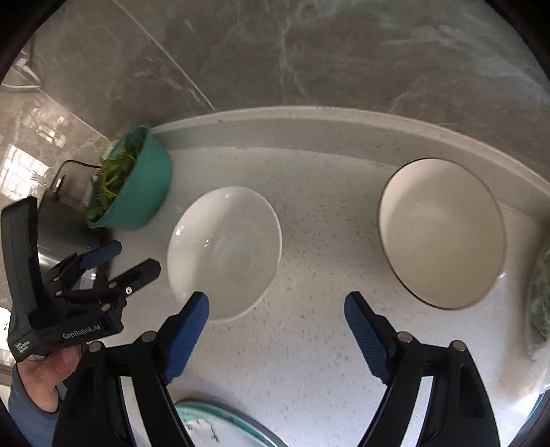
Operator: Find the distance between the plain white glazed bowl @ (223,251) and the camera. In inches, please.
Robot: 8.5
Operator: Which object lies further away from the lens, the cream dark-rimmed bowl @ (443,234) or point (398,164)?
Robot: point (398,164)
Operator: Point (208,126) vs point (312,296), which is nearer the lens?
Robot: point (312,296)
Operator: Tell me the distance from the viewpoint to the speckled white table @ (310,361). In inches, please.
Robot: 6.9
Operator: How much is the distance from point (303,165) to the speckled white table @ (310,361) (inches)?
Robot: 8.4
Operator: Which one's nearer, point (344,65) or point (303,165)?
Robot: point (344,65)
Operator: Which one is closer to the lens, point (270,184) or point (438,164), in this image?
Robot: point (438,164)
